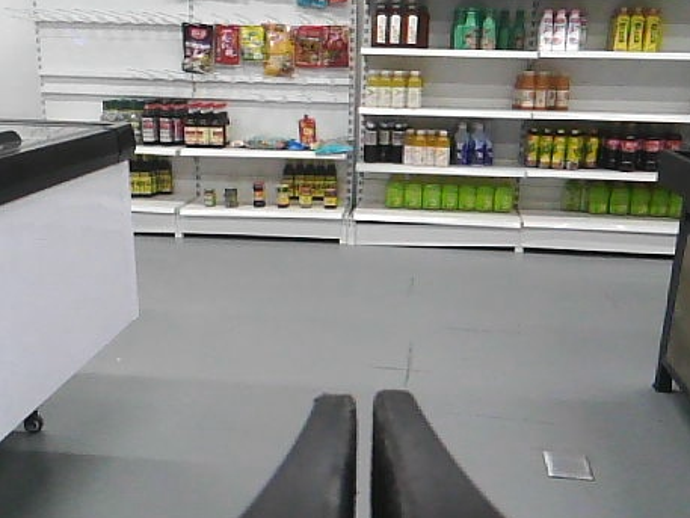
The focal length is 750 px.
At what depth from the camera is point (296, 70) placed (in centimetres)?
409.9

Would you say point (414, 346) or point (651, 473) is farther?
point (414, 346)

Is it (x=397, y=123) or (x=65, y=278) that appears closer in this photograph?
(x=65, y=278)

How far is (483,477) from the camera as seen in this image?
6.074 feet

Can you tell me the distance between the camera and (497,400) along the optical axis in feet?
7.394

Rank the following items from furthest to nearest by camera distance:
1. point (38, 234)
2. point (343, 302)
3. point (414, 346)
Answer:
point (343, 302), point (414, 346), point (38, 234)

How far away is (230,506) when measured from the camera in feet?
5.667

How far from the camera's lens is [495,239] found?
3860mm

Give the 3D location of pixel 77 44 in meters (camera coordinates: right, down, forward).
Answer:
(-1.488, -1.195, 4.223)

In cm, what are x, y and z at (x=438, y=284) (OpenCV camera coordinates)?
(41.6, 11.5, 333.7)

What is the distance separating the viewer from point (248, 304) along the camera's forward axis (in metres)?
3.037

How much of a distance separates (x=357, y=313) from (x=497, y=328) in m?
0.549

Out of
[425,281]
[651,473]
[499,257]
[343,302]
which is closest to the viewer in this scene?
[651,473]

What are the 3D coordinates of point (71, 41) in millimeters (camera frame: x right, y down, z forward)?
(-1520, -1211, 4220)

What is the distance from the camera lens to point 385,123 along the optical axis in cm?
400.7

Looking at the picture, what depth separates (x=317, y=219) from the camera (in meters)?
3.934

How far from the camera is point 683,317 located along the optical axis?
214.1 centimetres

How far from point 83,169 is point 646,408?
1.702 metres

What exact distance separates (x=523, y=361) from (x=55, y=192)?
5.375 ft

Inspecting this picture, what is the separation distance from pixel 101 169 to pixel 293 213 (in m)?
2.265

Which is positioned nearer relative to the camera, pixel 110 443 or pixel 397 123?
pixel 110 443

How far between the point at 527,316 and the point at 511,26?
1.710 metres

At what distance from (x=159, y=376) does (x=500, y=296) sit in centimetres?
150.8
